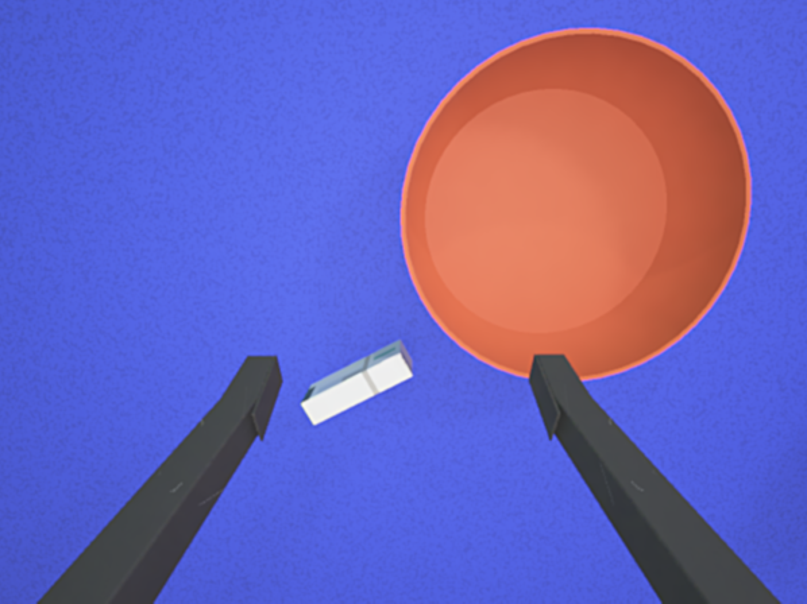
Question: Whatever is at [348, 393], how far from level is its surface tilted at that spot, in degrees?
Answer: 0 deg

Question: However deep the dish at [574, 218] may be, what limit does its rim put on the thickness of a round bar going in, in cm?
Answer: 14.4cm

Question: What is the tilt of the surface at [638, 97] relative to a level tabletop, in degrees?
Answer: 66 deg

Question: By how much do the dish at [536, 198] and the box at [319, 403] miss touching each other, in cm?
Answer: 2.8cm

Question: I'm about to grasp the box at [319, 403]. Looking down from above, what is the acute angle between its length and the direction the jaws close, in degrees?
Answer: 28 deg

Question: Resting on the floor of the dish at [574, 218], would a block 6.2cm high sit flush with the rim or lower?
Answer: nope

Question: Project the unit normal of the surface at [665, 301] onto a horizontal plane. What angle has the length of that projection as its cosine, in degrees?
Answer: 17 deg

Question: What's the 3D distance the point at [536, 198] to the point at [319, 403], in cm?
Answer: 15.2cm

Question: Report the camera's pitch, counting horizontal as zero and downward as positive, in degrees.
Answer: 77 deg

